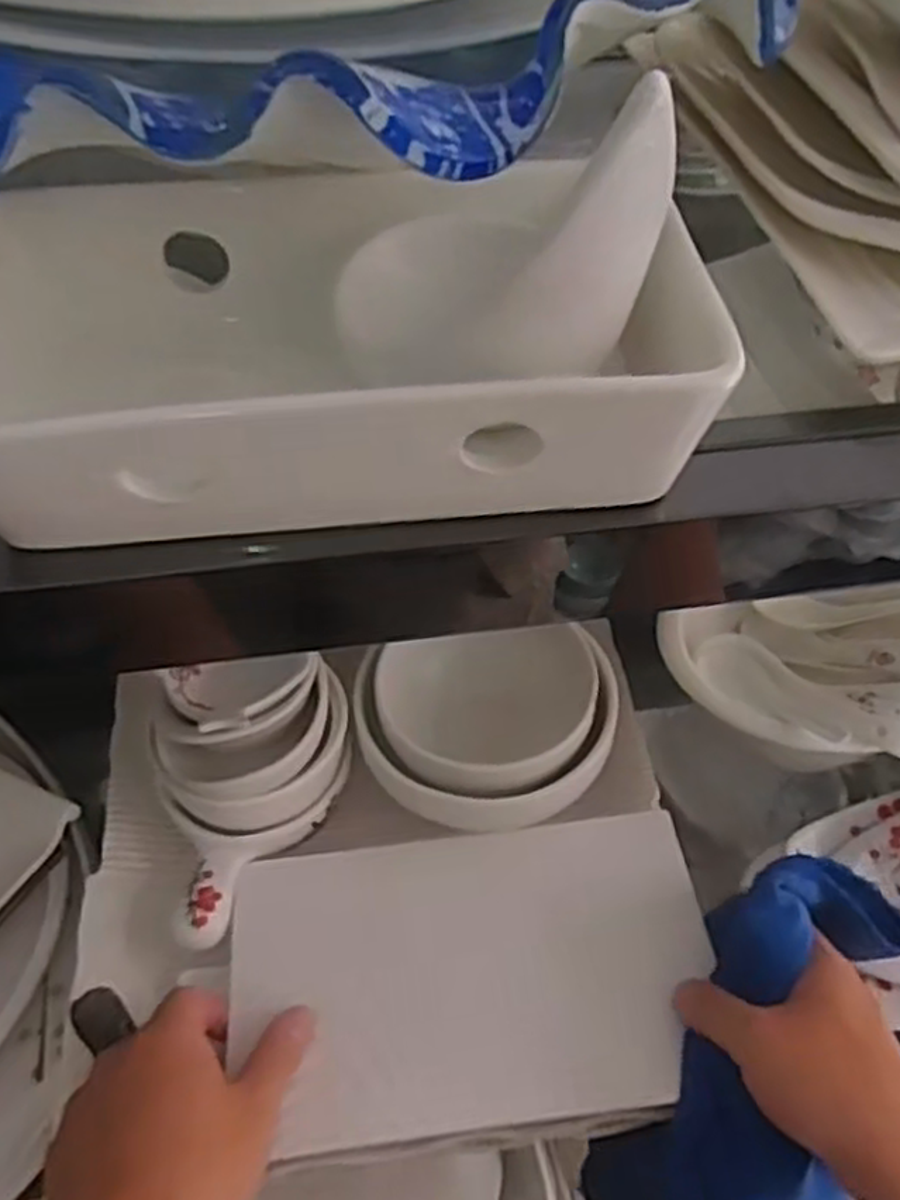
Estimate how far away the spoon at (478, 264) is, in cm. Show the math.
Edge pixels: (336, 329), (675, 127)
Real span parallel to the image plane ~ 11.7 cm
Span in pixels = sqrt((675 - 336)**2 + (329 - 127)**2) = 395 px
Focal length ~ 970 px
Distance from the camera = focal length * real span / span in pixels = 970 * 11.7 / 395 = 28.7 cm
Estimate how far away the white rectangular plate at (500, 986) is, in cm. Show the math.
Edge pixels: (228, 1026), (713, 958)
Real span parallel to the image plane ~ 25.2 cm
Span in pixels = sqrt((713 - 228)**2 + (1026 - 958)**2) = 490 px
Distance from the camera = focal length * real span / span in pixels = 970 * 25.2 / 490 = 49.9 cm
